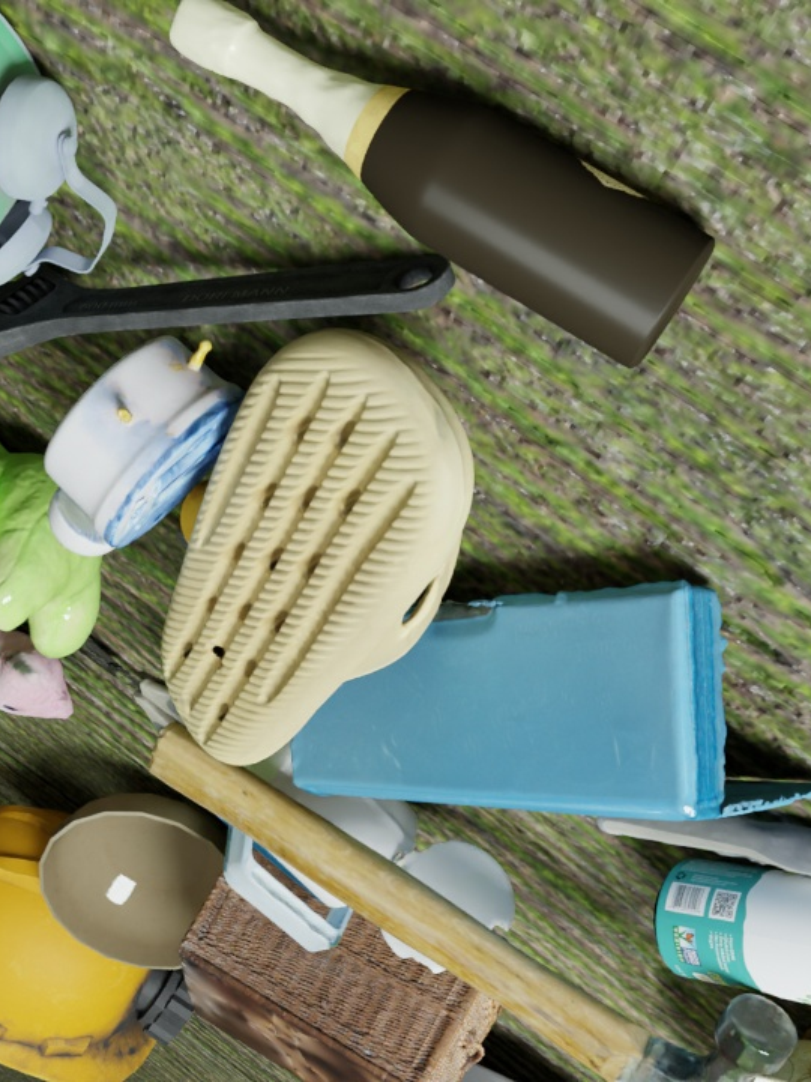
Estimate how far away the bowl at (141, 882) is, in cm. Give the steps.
Endpoints: (38, 872), (223, 872)
Physical size ≈ 13.4 cm
Size in the image = 223 - 38 = 185 px
Focal length ≈ 1380 px
Depth = focal length × physical size / size in the image = 1380 × 13.4 / 185 = 100.0 cm
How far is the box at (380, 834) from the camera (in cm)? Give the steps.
Endpoints: (248, 767), (514, 897)
Physical size ≈ 16.1 cm
Size in the image = √((514 - 248)² + (897 - 767)²) = 296 px
Depth = focal length × physical size / size in the image = 1380 × 16.1 / 296 = 75.1 cm
